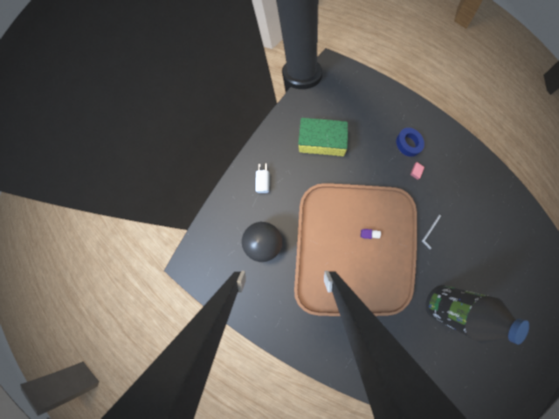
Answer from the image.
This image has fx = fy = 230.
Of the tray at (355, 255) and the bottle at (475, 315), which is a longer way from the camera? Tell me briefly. The more distant is the tray.
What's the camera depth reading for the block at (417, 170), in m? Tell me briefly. Estimated at 0.376 meters.
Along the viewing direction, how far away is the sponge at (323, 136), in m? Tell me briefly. Depth: 0.380 meters.
